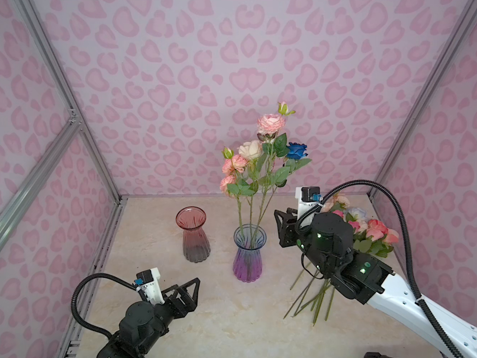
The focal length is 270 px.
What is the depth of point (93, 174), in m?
1.099
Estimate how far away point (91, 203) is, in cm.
107.9
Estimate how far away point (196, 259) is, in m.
0.989
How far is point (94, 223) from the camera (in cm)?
110.0
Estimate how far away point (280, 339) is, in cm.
83.3
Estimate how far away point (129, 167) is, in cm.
115.0
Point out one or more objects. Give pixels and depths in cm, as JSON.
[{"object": "purple blue glass vase", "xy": [250, 239], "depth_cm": 86.9}, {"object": "left diagonal aluminium frame bar", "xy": [49, 159], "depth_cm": 78.6}, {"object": "red glass vase", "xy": [196, 248], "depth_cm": 93.9}]
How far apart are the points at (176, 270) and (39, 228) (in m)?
0.448
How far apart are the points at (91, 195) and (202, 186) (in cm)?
45.8
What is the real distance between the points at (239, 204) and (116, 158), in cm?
63.0
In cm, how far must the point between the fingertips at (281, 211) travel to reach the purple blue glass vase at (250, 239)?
20.8
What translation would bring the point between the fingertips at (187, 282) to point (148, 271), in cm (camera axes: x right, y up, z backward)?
-8.3, 4.8, 8.4
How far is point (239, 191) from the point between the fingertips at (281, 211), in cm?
13.9
